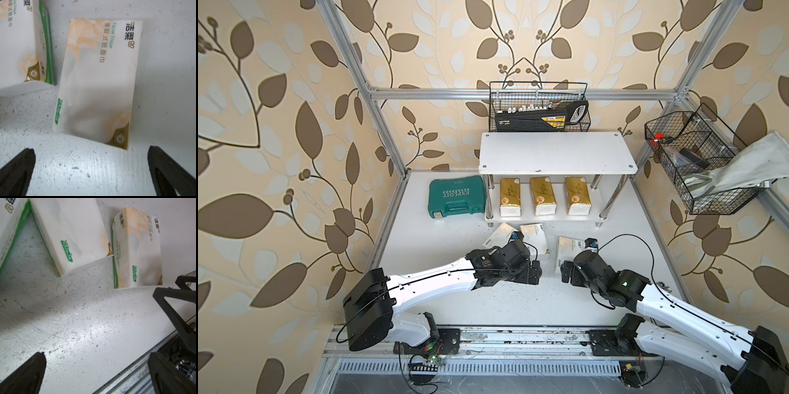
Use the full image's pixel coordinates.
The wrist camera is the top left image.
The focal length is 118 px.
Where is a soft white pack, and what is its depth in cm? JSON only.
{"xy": [98, 79], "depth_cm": 13.8}
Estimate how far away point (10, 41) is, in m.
0.17
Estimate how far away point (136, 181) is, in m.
0.16
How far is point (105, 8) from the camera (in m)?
0.21
